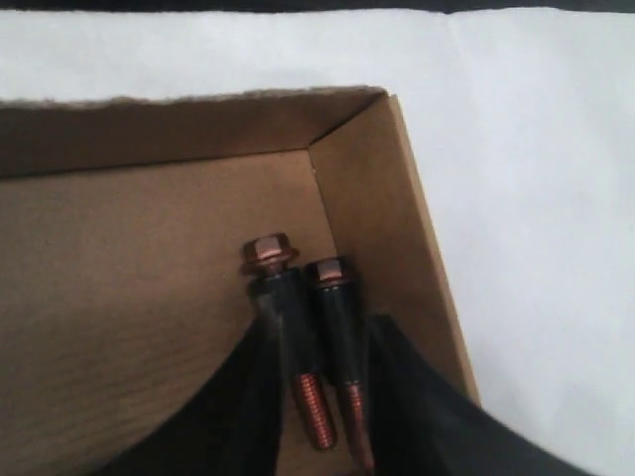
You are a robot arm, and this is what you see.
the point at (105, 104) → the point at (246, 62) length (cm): 9.1
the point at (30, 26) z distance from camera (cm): 15.7
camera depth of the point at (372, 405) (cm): 10.6
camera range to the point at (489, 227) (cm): 24.4
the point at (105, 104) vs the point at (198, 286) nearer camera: point at (105, 104)
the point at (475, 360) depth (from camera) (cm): 22.2
